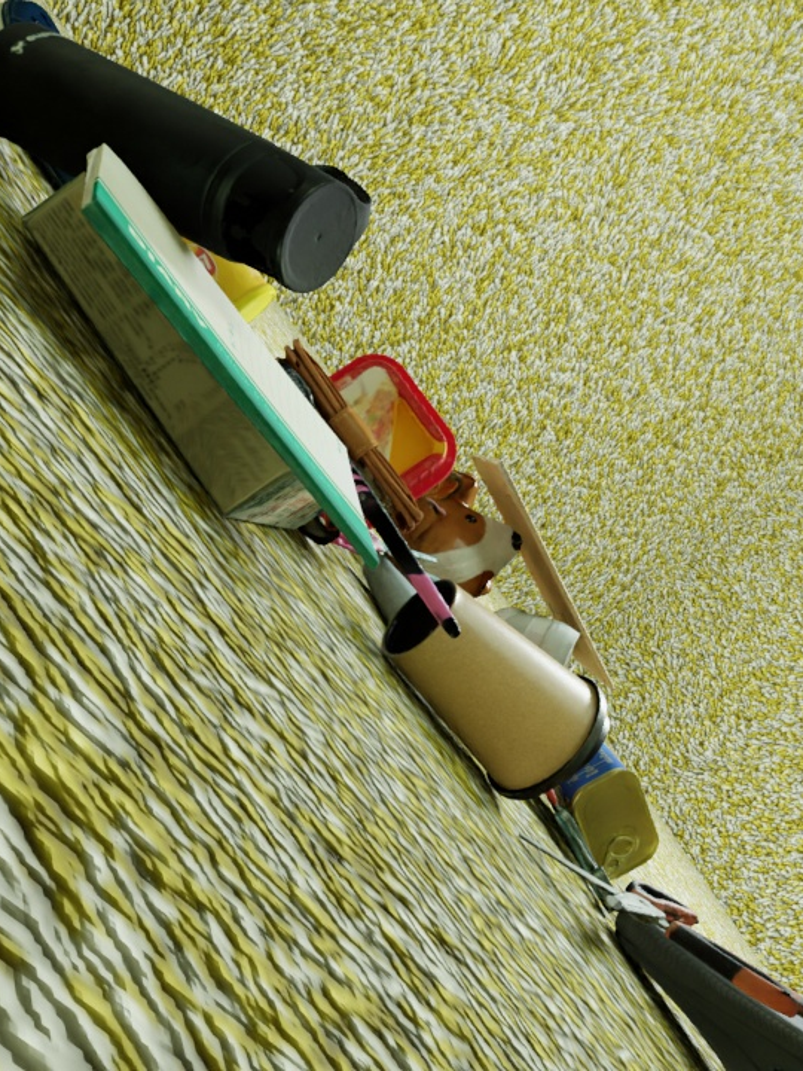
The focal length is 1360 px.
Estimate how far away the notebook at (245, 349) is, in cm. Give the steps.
Edges: (89, 171), (379, 544)
True span parallel to the image plane ≈ 22.7 cm
Apparent span = √((379 - 89)² + (544 - 171)²) = 472 px
Distance from the camera = focal length · true span / apparent span = 1360 · 22.7 / 472 = 65.4 cm
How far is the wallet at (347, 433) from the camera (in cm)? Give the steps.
Edges: (288, 348), (417, 524)
True span parallel to the image plane ≈ 13.4 cm
Apparent span = √((417 - 288)² + (524 - 348)²) = 218 px
Distance from the camera = focal length · true span / apparent span = 1360 · 13.4 / 218 = 83.6 cm
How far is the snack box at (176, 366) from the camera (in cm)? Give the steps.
Edges: (70, 184), (311, 519)
True span parallel to the image plane ≈ 22.3 cm
Apparent span = √((311 - 70)² + (519 - 184)²) = 413 px
Distance from the camera = focal length · true span / apparent span = 1360 · 22.3 / 413 = 73.4 cm
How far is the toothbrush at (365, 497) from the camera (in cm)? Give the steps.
Edges: (306, 368), (451, 635)
True span parallel to the image plane ≈ 17.3 cm
Apparent span = √((451 - 306)² + (635 - 368)²) = 304 px
Distance from the camera = focal length · true span / apparent span = 1360 · 17.3 / 304 = 77.4 cm
